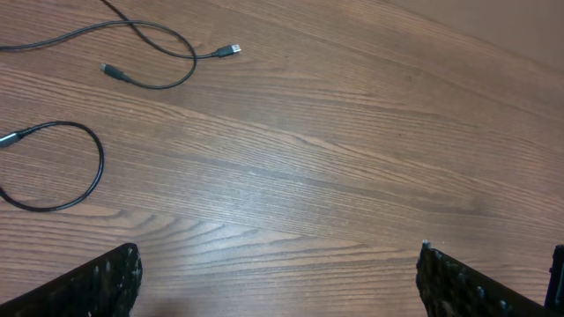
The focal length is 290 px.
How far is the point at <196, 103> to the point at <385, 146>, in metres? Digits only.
0.342

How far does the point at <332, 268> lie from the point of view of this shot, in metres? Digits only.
0.435

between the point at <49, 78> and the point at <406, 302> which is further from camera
point at <406, 302>

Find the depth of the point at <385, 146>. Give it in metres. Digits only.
0.530

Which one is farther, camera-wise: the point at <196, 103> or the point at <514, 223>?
point at <514, 223>

